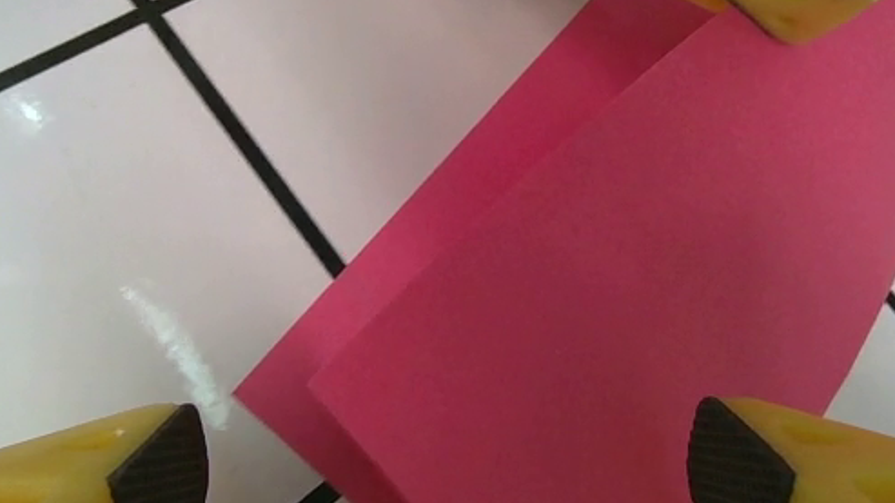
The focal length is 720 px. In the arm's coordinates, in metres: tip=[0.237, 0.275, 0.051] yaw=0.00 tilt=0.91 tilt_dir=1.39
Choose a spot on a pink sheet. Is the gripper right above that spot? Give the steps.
Pink sheet: at (605, 213)
Where the gripper would land: (397, 458)
Offset right in the picture ≈ 0.019 m
Offset up in the picture ≈ 0.028 m
Picture right, in the arm's axes = (cos(yaw), sin(yaw)) = (cos(0.00), sin(0.00)) = (1.000, 0.000)
Picture up, in the arm's axes = (-sin(yaw), cos(yaw)) = (0.000, 1.000)
Move = offset right · picture right + offset up · picture up = 0.019 · (1.000, 0.000) + 0.028 · (0.000, 1.000) = (0.019, 0.028) m
Target = tip + move = (0.237, 0.275) + (0.019, 0.028) = (0.256, 0.303) m
Distance to move = √(0.019² + 0.028²) = 0.034 m
Lined up (within 0.02 m)? 0.034 ≥ 0.02, so no
